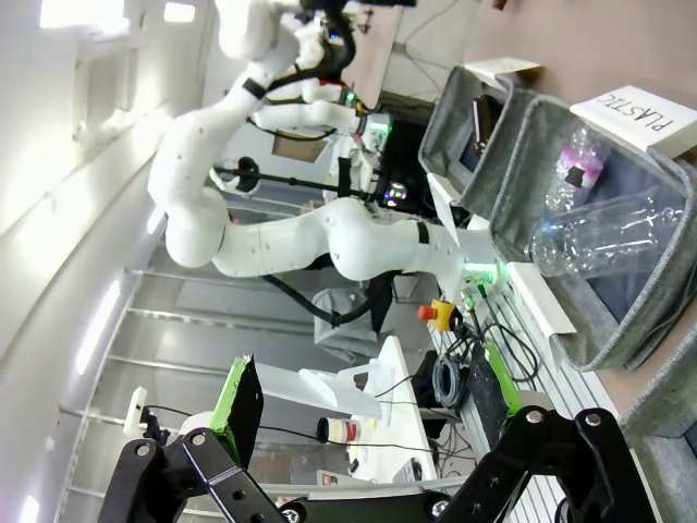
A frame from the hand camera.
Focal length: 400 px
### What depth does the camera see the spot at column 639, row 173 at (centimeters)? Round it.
34

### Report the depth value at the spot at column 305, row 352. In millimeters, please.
3375

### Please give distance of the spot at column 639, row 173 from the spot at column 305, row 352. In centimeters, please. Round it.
323

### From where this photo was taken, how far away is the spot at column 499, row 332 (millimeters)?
766

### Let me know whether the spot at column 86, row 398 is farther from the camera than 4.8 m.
No

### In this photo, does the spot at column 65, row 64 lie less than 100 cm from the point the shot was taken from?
No

